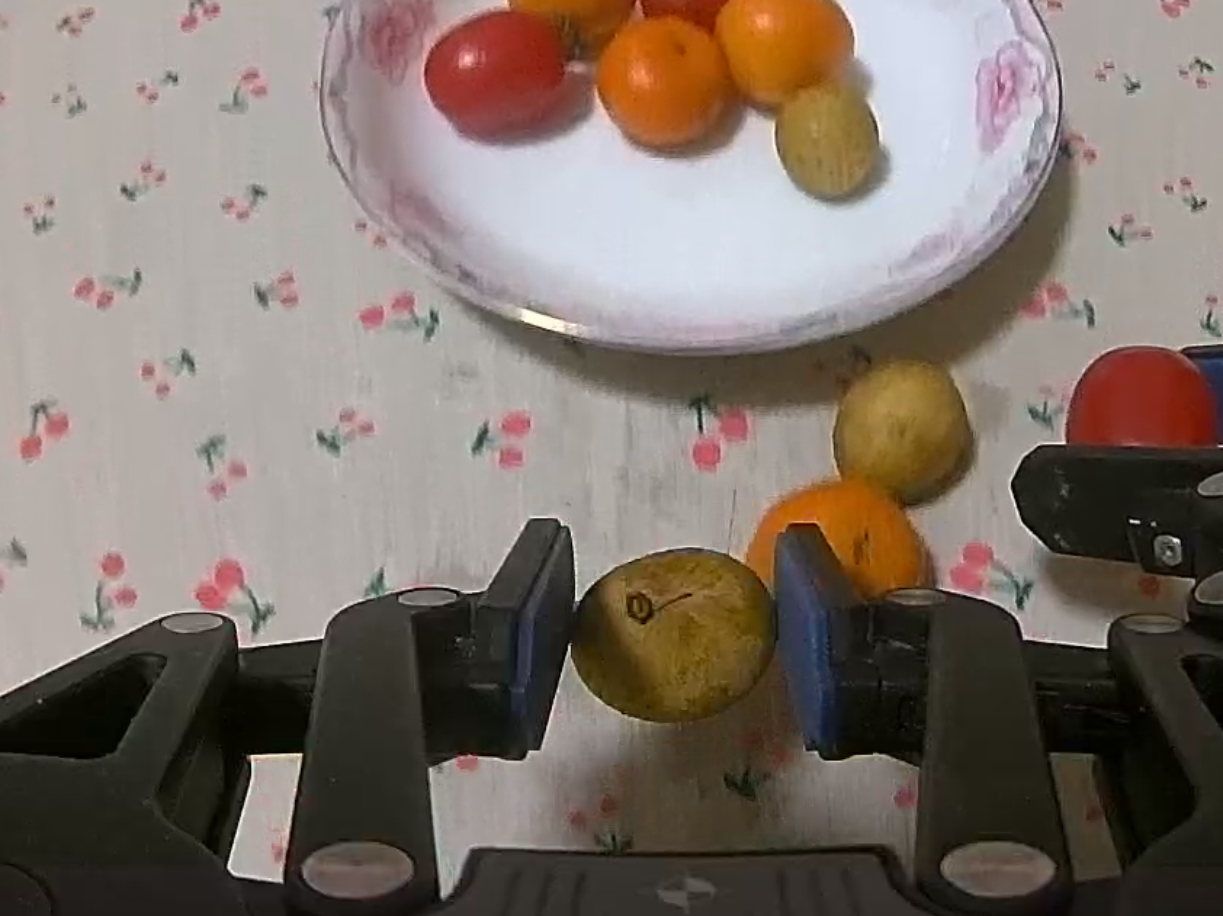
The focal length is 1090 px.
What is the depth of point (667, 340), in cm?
21.3
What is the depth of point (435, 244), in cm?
23.3
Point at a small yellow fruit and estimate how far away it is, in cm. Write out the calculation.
Pixel: (901, 426)
Opposite edges: (843, 398), (968, 456)
Span in pixels = sqrt((968 - 843)**2 + (456 - 398)**2) = 138 px
Real span ~ 2.9 cm
Depth = focal length * real span / span in pixels = 1090 * 2.9 / 138 = 22.9 cm
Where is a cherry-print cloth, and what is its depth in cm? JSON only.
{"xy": [109, 366], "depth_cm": 24.1}
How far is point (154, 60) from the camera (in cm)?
30.6
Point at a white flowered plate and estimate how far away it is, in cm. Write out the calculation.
Pixel: (586, 235)
Opposite edges: (323, 109), (1059, 92)
Span in pixels = sqrt((1059 - 323)**2 + (109 - 92)**2) = 736 px
Real span ~ 18.0 cm
Depth = focal length * real span / span in pixels = 1090 * 18.0 / 736 = 26.7 cm
